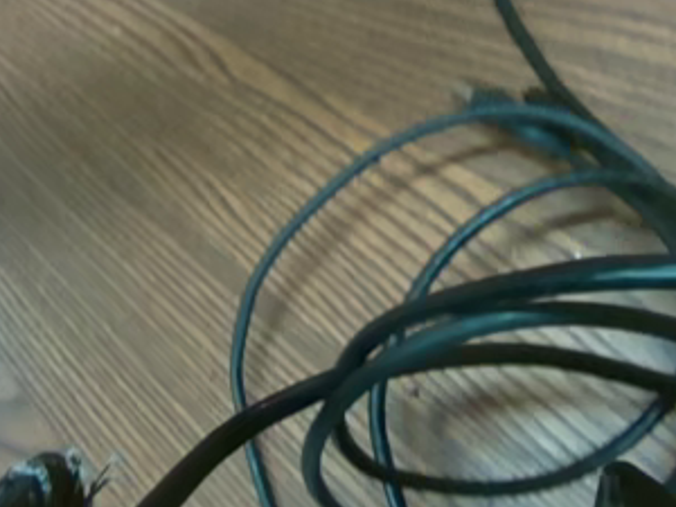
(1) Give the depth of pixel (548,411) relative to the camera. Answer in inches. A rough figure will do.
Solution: 8in
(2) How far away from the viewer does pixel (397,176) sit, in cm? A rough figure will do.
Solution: 26cm
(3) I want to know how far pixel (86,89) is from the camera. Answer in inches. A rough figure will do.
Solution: 13in
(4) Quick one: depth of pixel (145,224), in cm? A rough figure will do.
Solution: 29cm
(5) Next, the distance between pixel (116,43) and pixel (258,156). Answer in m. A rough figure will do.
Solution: 0.11m
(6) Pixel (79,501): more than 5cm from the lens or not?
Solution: yes
